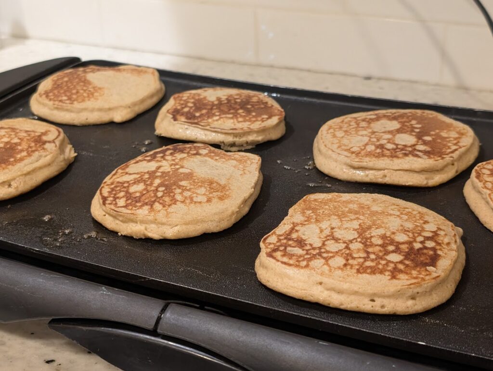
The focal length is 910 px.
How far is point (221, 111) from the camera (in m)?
0.653
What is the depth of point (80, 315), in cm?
49.8
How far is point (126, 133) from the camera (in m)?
0.661
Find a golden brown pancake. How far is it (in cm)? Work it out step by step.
Position in the image: (363, 253)
Edges: (261, 248), (464, 260)
Apparent span = sqrt((464 - 261)^2 + (260 - 248)^2) = 203 px
True span: about 11.0 cm
Distance = focal length * true span / apparent span = 910 * 11.0 / 203 = 49.3 cm
